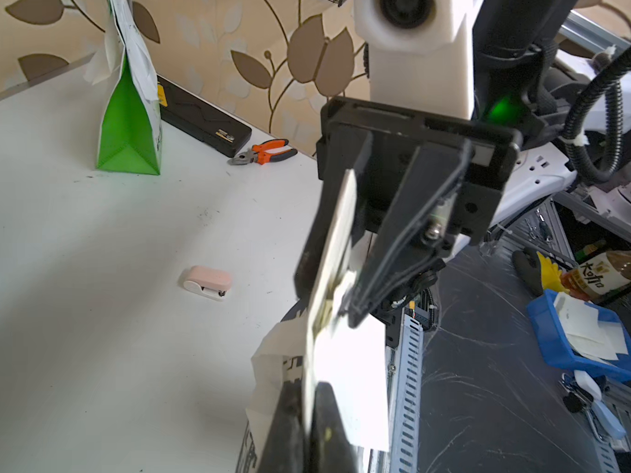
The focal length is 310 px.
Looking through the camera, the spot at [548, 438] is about 0.515 meters away.
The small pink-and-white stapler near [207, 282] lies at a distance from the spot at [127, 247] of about 0.127 meters.
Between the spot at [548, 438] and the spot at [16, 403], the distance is 0.719 meters.
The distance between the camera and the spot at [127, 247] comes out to 0.446 meters.
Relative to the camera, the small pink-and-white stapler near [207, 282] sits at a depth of 0.450 meters.
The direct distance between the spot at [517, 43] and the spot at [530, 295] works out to 0.668 meters.
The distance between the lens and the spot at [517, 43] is 0.186 meters.
